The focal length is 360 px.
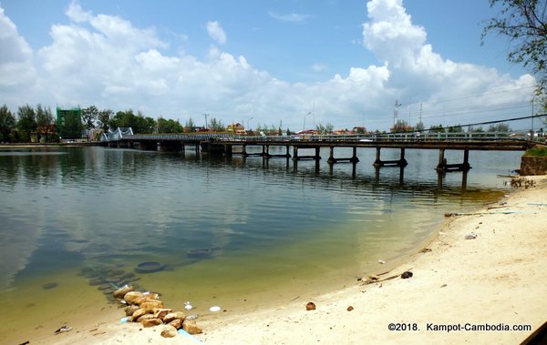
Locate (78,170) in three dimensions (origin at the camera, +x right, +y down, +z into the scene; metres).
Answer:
(-24.39, -0.23, 44.84)

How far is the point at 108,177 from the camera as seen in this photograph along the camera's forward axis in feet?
122

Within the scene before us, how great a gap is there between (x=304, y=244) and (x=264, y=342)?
25.7 ft

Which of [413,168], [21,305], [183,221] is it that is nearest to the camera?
[21,305]

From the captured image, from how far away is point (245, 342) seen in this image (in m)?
6.04

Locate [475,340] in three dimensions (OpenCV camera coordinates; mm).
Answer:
(2903, 2424, 5145)

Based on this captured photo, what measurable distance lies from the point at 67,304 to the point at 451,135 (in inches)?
1840

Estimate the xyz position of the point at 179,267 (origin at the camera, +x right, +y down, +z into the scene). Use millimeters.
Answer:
(-2921, 2935, 11078)

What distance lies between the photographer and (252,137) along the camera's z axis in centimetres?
7850

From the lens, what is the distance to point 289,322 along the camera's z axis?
671 cm

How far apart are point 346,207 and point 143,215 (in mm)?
11753

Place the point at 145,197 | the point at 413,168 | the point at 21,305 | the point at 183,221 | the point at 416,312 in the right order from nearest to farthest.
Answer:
the point at 416,312, the point at 21,305, the point at 183,221, the point at 145,197, the point at 413,168

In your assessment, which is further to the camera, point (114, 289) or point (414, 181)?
point (414, 181)

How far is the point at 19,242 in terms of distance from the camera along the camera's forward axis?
1391cm

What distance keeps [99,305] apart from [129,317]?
1.60m

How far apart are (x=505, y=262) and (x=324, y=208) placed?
1312 centimetres

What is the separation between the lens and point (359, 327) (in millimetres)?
6148

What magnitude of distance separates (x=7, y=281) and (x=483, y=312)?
11.7 meters

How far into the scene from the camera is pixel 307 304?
24.9ft

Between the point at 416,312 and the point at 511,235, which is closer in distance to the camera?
the point at 416,312

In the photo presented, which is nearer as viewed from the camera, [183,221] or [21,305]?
[21,305]

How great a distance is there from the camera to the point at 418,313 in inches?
251

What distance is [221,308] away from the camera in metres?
8.22
